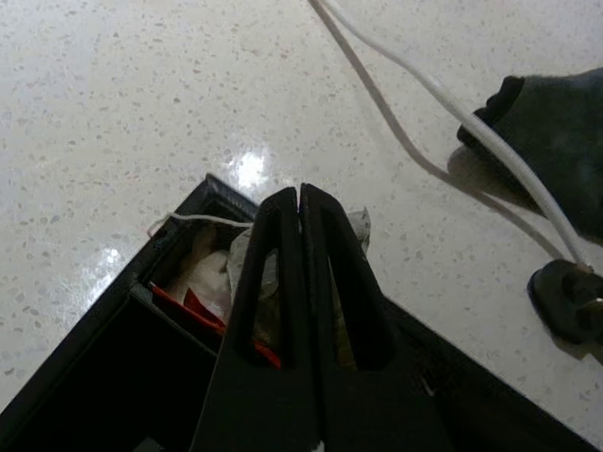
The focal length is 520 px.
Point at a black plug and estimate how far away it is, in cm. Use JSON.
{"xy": [577, 300], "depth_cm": 24.7}
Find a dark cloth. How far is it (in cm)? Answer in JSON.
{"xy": [560, 115], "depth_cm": 27.6}
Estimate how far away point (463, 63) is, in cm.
34.5
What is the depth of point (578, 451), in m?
0.135
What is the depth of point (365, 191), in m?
0.280
